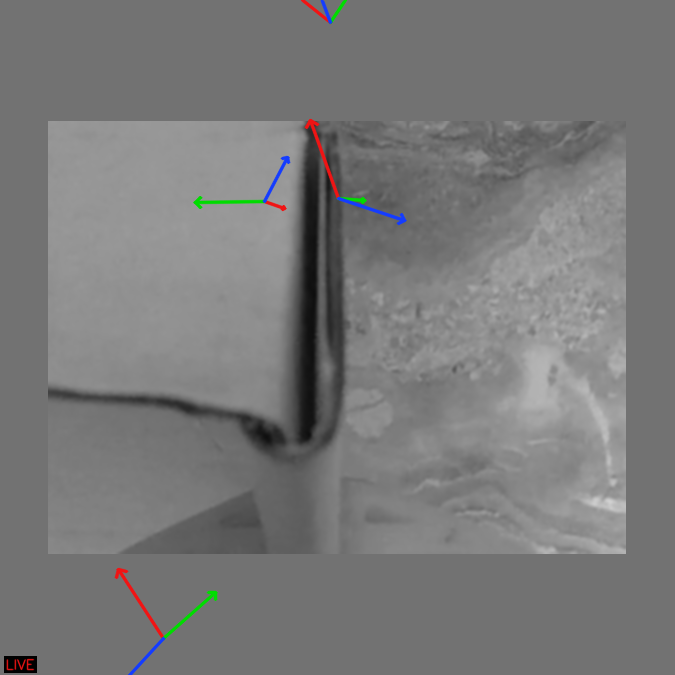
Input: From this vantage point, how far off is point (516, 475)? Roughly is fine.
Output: Point (516, 475) lies at roughly 19 cm from the camera.
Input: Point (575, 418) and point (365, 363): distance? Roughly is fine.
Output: Point (575, 418) and point (365, 363) are 6 cm apart.
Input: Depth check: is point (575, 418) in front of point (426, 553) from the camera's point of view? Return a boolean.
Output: False
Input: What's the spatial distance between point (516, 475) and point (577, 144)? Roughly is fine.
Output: The 3D distance between point (516, 475) and point (577, 144) comes to 9 cm.
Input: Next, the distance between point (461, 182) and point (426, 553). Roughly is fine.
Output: The distance from point (461, 182) to point (426, 553) is 12 cm.
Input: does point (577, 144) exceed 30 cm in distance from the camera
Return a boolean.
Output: False
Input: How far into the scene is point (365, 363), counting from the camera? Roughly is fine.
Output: The z-distance from the camera to point (365, 363) is 18 cm.
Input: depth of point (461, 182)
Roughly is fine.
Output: Point (461, 182) sits 18 cm from the camera.
